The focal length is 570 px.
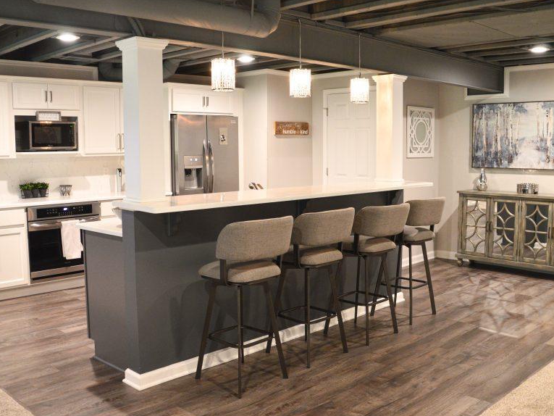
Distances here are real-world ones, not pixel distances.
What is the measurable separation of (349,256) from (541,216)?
127 inches

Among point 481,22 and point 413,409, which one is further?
point 481,22

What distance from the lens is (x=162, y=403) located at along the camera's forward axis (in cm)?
337

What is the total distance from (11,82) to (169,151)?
1.83 meters

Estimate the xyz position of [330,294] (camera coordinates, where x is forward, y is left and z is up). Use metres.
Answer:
(4.83, -0.45, -0.73)

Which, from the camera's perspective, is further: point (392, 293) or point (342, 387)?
point (392, 293)

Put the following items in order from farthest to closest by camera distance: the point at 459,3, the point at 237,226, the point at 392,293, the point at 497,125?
1. the point at 497,125
2. the point at 392,293
3. the point at 459,3
4. the point at 237,226

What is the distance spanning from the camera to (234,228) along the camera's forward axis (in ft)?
10.9

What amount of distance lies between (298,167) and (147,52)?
3980 mm

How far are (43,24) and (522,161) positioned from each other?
5815 millimetres

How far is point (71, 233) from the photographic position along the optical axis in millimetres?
5814

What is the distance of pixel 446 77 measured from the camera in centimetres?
615

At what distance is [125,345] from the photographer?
3745 mm

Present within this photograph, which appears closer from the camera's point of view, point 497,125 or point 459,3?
point 459,3

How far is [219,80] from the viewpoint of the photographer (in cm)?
373

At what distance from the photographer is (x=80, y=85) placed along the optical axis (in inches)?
239

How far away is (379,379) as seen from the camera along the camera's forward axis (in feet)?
12.2

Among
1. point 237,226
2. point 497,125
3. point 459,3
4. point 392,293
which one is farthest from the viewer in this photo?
point 497,125

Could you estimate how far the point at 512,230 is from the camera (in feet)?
22.1

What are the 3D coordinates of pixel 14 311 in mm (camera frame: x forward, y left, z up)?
(5199, 2414, -948)

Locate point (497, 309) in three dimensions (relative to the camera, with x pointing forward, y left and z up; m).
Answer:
(5.34, -2.02, -0.94)

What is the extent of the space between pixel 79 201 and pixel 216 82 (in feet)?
9.23

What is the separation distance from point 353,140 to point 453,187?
1634 mm
